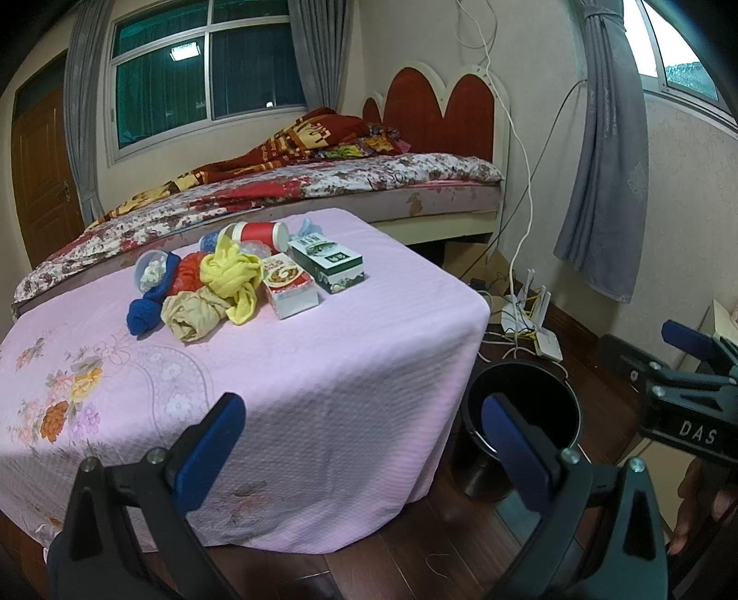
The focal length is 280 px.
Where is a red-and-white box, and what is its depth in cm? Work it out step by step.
Position in the image: (290, 288)
Edges: (266, 292), (310, 274)
Size in the image = sqrt((310 - 266)^2 + (292 - 274)^2) = 48 px
Real size: about 5.4 cm
Distance = focal length * real size / size in the image = 280 * 5.4 / 48 = 31.5 cm
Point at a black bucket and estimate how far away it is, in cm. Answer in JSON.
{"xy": [547, 403], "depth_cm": 47.4}
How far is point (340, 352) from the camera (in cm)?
26.6
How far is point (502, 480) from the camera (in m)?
0.399
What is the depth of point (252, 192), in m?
0.677
